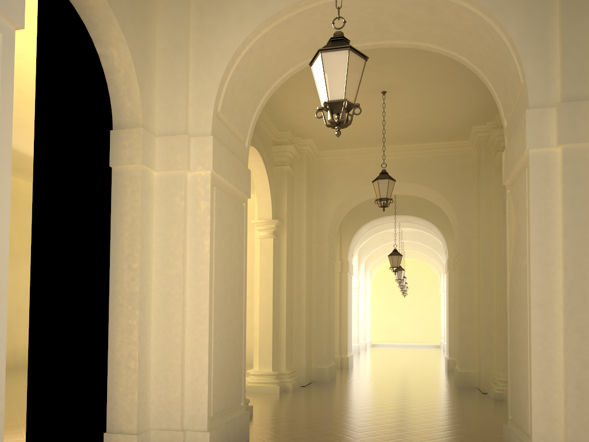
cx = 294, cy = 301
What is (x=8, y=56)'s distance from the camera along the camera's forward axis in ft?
10.1

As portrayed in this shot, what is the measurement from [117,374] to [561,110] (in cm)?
561

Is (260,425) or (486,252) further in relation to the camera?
(486,252)

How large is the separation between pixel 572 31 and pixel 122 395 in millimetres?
6251

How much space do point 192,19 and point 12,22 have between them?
3.70 m

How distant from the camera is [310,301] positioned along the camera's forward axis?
14211 mm

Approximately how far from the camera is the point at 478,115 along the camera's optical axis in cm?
1182

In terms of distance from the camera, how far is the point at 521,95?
5.62 meters

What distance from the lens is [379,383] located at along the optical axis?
14303mm

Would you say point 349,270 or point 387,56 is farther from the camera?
point 349,270

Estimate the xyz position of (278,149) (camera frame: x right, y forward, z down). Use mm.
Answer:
(-419, 12866, -3882)

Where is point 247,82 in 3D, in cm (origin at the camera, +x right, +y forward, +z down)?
(-64, 675, -294)

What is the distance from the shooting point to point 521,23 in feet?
17.7

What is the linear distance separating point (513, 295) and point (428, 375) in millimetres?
10613

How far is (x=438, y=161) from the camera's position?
13802 mm

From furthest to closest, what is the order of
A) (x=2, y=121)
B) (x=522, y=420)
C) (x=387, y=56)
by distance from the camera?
1. (x=387, y=56)
2. (x=522, y=420)
3. (x=2, y=121)

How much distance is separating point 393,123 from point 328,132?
165 cm

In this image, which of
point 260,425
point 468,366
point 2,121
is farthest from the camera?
point 468,366

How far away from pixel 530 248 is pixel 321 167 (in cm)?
999

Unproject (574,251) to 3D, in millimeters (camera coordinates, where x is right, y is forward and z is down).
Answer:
(2829, 5093, -501)

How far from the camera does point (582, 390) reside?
502cm

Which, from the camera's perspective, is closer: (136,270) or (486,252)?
(136,270)

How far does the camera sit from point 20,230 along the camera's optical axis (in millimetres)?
17934
